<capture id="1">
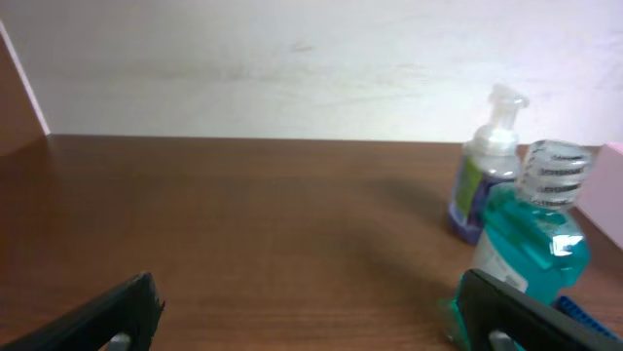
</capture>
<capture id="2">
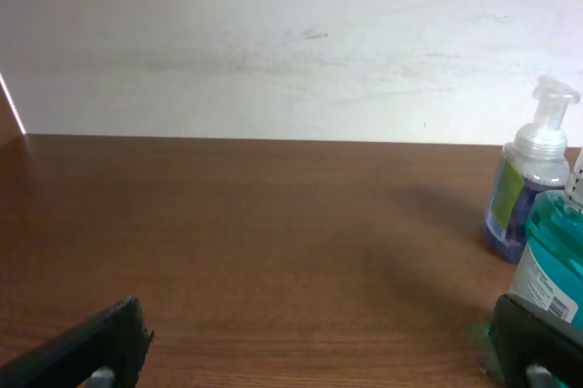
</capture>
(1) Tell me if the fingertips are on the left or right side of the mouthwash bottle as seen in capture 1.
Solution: left
